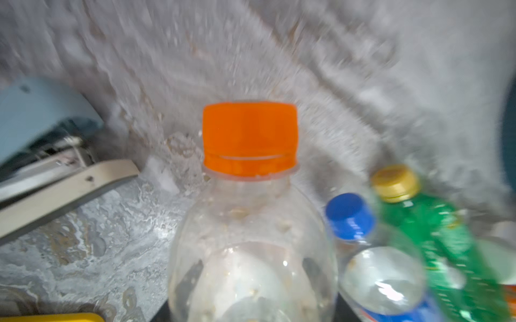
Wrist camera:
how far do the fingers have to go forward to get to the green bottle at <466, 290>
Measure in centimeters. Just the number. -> 2.5
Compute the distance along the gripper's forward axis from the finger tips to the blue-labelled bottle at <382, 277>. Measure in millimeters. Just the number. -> 20
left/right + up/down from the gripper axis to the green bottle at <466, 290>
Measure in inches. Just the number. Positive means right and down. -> (6.9, 2.4)
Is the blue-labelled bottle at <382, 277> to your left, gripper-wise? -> No
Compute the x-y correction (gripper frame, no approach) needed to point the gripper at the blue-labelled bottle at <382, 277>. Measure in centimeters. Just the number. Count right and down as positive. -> (9.4, 3.7)
